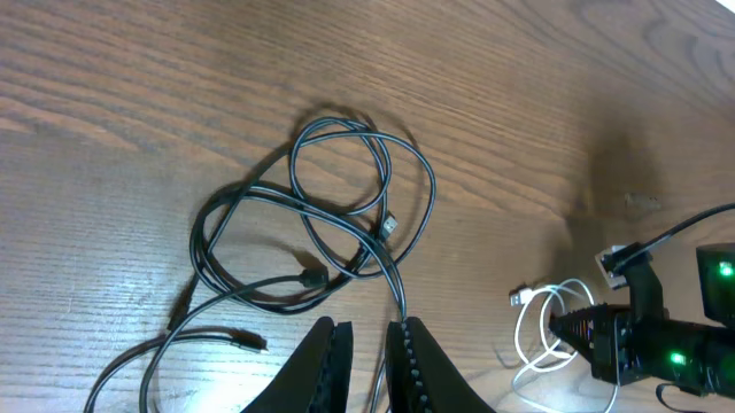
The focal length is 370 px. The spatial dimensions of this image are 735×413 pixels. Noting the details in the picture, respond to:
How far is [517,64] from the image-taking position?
397 mm

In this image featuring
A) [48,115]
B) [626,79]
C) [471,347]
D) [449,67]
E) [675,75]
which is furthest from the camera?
[675,75]

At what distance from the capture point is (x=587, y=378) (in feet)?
1.614

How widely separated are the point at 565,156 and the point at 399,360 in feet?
1.414

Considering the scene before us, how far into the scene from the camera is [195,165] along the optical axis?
0.281 m

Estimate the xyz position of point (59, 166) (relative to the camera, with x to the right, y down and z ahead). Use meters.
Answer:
(-0.209, -0.027, 0.248)

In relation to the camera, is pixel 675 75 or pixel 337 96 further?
pixel 675 75

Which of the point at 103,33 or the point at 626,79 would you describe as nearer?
the point at 103,33

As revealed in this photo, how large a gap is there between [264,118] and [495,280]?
0.292 m

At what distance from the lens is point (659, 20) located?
48.5cm

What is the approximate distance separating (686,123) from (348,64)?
0.516m

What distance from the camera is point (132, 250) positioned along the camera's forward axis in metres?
0.270

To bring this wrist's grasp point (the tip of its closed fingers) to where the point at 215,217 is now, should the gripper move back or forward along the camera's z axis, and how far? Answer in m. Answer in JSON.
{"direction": "forward", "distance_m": 0.195}

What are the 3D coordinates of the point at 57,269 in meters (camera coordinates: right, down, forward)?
(-0.214, 0.043, 0.253)

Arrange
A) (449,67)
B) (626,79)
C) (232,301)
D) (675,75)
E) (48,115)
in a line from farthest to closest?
(675,75) > (626,79) > (449,67) > (232,301) > (48,115)

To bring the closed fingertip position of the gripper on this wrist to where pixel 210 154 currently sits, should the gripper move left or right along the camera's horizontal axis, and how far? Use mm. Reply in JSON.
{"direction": "left", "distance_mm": 121}

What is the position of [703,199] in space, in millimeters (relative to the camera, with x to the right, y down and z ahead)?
(509, -12, 565)

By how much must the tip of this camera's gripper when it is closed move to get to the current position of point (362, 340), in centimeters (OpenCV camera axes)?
(-0.6, 9.2, 25.7)

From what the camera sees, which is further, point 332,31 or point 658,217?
point 658,217

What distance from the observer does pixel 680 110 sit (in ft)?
1.712

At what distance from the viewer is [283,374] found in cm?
6.5

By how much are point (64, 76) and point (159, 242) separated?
4.96 inches

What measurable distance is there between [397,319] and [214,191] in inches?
8.15

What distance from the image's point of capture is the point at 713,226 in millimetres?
583

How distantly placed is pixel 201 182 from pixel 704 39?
691 millimetres

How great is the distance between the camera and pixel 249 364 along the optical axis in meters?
0.312

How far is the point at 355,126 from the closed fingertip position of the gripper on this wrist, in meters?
0.235
